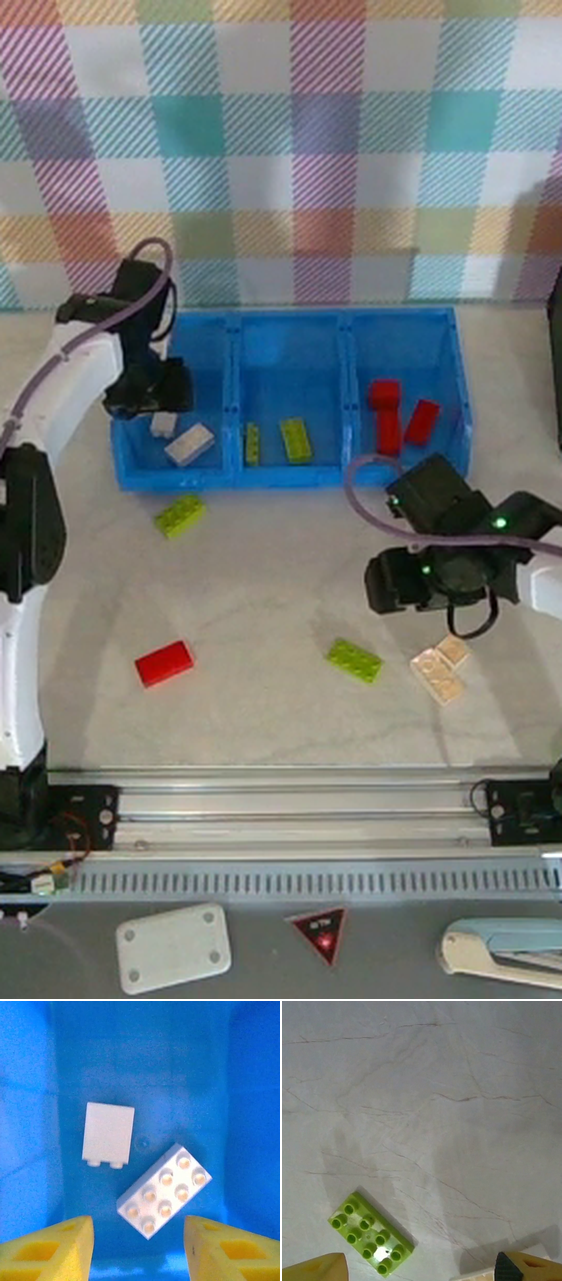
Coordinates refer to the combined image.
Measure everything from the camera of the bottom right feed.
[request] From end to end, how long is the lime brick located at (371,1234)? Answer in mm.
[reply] 61 mm
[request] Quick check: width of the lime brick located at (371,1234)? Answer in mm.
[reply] 32 mm
